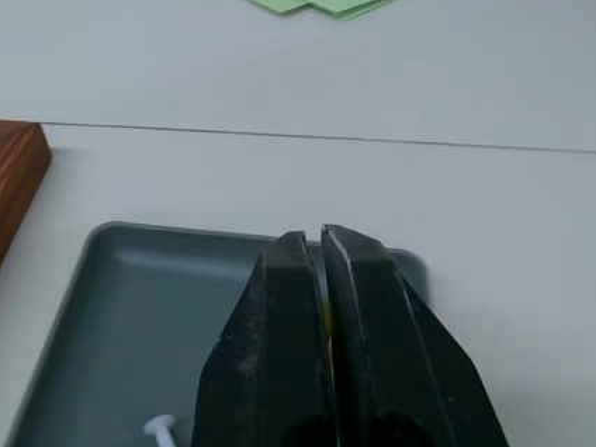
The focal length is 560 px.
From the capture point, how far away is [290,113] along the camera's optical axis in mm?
214

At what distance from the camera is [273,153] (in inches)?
7.78

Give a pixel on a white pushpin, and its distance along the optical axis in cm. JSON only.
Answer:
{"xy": [165, 436], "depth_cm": 12.3}

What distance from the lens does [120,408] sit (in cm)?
12.8

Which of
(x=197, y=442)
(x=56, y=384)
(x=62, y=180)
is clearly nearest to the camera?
(x=197, y=442)

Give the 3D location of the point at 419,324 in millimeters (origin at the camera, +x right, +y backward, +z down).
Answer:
(15, -72, 13)

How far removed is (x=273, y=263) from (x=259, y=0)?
0.734 ft

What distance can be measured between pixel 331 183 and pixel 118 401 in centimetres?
9.9

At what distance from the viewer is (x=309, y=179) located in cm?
19.1

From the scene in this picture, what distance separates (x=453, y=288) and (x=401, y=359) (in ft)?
0.346

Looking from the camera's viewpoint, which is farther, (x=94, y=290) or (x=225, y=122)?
(x=225, y=122)

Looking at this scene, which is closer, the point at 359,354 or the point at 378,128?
the point at 359,354

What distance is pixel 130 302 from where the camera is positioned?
146 millimetres

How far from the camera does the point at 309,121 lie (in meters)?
0.212

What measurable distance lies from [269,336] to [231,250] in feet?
0.301

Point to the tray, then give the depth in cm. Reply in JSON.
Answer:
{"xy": [100, 345], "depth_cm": 13.8}

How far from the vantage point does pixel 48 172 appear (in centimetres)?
17.9

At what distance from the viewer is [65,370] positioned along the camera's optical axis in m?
0.133

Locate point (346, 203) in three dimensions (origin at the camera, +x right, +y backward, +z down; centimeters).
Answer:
(1.6, -18.5, -0.7)
